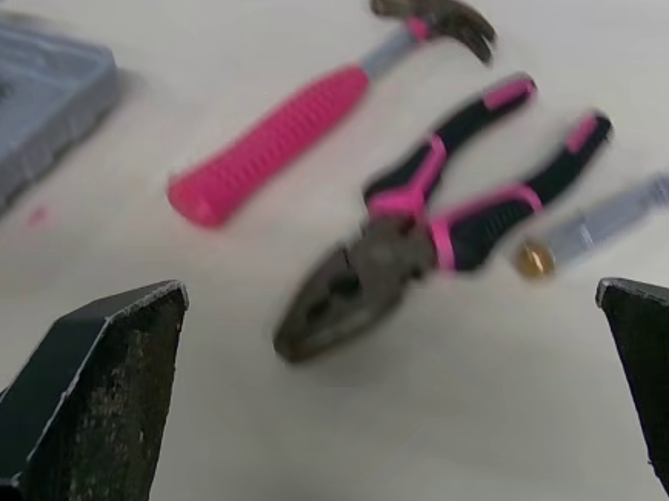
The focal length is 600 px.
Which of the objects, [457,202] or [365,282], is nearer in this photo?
[365,282]

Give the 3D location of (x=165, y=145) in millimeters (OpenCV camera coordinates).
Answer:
(-69, -42, 248)

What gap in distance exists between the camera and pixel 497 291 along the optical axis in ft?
0.623

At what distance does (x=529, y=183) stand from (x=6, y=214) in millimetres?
187

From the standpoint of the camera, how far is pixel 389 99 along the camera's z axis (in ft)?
0.876

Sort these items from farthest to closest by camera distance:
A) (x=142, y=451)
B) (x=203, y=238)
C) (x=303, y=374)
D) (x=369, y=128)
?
1. (x=369, y=128)
2. (x=203, y=238)
3. (x=303, y=374)
4. (x=142, y=451)

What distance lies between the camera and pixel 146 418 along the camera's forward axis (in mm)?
81

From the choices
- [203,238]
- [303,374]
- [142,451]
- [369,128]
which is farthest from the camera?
[369,128]

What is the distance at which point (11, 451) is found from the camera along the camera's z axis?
56 millimetres

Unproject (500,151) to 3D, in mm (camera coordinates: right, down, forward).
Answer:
(65, -39, 240)

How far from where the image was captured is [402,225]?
19.6 centimetres

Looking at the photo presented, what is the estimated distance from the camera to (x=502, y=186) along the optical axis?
226mm

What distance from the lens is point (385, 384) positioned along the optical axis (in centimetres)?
16.8

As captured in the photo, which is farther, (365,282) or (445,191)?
(445,191)

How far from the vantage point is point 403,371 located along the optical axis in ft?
0.559

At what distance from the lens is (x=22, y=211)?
0.220 meters

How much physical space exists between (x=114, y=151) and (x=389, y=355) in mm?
143

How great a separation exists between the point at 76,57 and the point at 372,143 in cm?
13.0

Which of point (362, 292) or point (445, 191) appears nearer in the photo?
point (362, 292)

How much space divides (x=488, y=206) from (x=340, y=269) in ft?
0.182

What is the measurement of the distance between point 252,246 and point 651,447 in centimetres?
14.5

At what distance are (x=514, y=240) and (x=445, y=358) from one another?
2.08 inches

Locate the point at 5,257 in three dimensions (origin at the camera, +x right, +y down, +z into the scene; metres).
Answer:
(-0.111, 0.003, 0.205)
